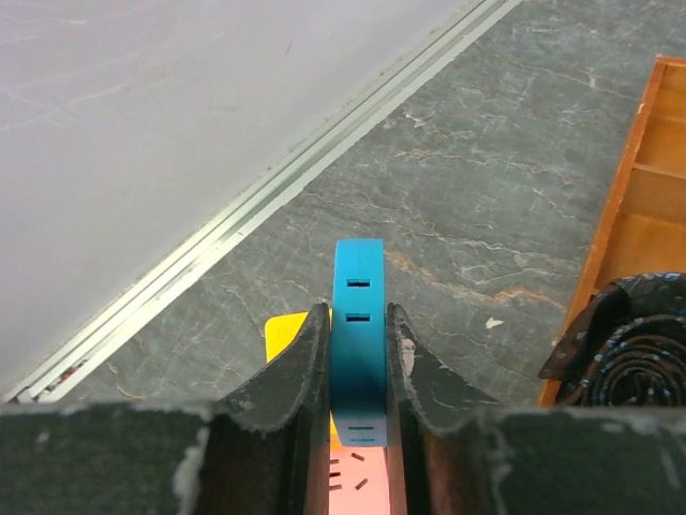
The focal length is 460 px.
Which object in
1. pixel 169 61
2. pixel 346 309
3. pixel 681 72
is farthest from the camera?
pixel 169 61

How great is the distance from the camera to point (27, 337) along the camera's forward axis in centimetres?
40.8

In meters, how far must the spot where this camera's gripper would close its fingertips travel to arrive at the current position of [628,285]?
0.124

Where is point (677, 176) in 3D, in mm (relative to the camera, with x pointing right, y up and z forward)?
(188, 45, 248)

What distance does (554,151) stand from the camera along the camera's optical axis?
1.087ft

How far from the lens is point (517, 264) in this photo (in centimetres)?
30.3

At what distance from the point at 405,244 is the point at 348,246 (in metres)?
0.180

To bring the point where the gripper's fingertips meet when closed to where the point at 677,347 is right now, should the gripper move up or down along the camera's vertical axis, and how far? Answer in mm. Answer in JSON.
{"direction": "down", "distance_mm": 24}

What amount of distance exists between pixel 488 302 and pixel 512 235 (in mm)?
52

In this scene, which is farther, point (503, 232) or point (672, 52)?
point (672, 52)

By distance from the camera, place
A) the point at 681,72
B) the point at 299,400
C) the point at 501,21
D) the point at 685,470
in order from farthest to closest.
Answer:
the point at 501,21 → the point at 681,72 → the point at 299,400 → the point at 685,470

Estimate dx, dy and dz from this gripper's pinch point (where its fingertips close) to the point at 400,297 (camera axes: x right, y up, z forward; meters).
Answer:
(0.034, -0.008, 0.166)

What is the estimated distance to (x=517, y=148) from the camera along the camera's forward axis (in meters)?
0.341

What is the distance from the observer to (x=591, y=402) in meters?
0.214

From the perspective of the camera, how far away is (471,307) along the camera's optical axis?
0.299 meters

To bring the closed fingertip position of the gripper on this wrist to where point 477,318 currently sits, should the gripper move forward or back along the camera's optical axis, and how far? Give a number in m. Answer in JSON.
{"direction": "forward", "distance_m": 0.146}

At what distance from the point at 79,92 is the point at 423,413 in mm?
333

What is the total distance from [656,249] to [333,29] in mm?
311

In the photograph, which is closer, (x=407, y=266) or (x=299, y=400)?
(x=299, y=400)

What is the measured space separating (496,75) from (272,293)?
0.832 feet

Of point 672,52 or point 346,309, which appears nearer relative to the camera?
point 346,309

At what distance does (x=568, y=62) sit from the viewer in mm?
363

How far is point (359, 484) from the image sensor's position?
0.792 ft

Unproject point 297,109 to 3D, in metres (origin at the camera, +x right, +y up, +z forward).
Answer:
(-0.042, 0.139, 0.439)

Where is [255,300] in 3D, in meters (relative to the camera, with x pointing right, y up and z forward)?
(-0.064, -0.032, 0.346)

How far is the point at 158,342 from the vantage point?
13.92 inches

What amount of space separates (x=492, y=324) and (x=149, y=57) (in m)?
0.294
